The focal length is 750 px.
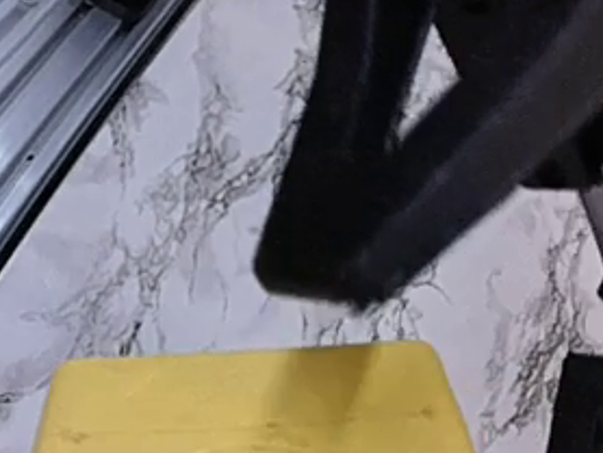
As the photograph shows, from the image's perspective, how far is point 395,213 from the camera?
68mm

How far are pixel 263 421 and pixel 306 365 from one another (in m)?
0.01

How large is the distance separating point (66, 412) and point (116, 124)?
1.110 ft

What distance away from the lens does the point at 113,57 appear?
1.432 ft

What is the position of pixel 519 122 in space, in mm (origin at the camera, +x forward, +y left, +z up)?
(69, -21, 10)

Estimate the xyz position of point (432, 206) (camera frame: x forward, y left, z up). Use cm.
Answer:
(6.8, -1.2, 0.2)

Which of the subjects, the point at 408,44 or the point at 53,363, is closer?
the point at 408,44

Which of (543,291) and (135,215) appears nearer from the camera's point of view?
(135,215)

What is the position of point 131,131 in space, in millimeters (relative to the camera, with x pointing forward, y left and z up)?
(416, 96, 55)

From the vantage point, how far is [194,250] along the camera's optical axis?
396mm

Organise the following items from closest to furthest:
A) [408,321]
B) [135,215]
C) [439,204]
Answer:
[439,204]
[135,215]
[408,321]

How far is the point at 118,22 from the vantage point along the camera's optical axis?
17.78 inches

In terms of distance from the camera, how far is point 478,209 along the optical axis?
0.07 metres

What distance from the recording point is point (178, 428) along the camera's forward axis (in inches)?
3.66

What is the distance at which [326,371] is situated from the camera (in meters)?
0.10

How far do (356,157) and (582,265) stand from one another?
50.1 centimetres

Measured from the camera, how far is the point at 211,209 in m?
0.41

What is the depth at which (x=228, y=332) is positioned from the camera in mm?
382

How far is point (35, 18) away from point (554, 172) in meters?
0.37

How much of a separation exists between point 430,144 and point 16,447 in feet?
0.96

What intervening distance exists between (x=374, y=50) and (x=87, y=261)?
0.984ft

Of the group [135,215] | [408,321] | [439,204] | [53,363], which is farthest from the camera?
[408,321]

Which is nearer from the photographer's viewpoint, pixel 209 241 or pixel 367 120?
pixel 367 120
